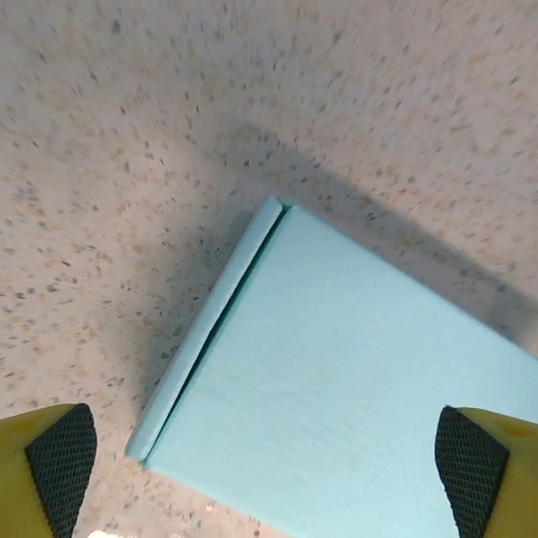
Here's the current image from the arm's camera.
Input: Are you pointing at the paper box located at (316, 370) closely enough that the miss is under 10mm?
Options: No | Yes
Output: No
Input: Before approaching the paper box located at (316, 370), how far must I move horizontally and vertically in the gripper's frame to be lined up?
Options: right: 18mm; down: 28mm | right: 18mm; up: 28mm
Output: right: 18mm; down: 28mm
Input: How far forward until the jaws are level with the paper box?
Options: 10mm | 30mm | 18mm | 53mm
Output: 53mm
